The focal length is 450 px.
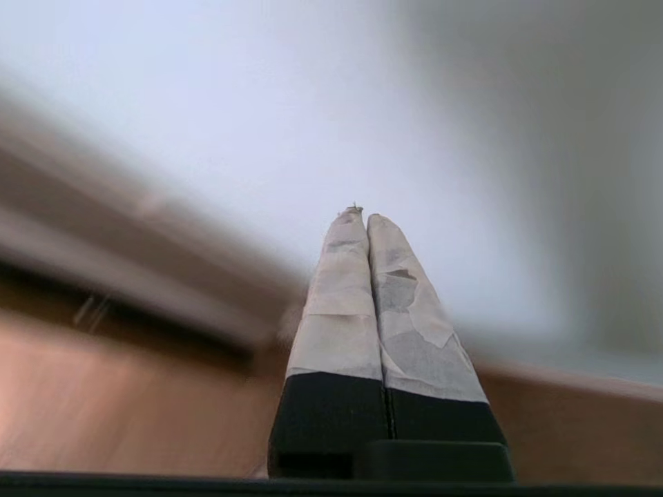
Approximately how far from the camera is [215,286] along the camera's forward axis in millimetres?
894

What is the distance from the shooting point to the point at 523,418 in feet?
2.523

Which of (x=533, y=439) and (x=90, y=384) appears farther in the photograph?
(x=90, y=384)

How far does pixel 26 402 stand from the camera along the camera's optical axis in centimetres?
150.1

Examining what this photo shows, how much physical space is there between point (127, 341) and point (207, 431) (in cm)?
35.9

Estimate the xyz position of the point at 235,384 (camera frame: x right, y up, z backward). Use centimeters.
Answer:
(-23.9, -33.8, -109.9)

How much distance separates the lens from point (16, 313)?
68.9 centimetres

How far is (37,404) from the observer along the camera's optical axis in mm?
1469

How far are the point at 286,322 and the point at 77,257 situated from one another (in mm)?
510

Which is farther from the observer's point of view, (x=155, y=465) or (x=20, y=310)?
(x=155, y=465)

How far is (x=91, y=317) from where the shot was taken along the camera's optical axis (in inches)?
32.41

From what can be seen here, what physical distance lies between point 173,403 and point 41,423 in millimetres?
609

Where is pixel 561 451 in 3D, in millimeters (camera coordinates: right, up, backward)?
(376, -332, -726)

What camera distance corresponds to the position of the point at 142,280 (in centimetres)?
74.9

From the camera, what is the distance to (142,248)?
747 millimetres

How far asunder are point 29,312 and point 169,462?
594mm

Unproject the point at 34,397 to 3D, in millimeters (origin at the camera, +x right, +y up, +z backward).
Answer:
(-1015, -511, -1488)

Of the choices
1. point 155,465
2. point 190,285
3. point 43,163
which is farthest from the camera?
point 155,465

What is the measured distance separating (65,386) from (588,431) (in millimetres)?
1473

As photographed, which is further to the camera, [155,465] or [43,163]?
[155,465]

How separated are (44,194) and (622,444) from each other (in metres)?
0.939

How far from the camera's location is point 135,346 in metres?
0.876

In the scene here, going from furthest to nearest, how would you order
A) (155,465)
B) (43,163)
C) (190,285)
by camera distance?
1. (155,465)
2. (190,285)
3. (43,163)
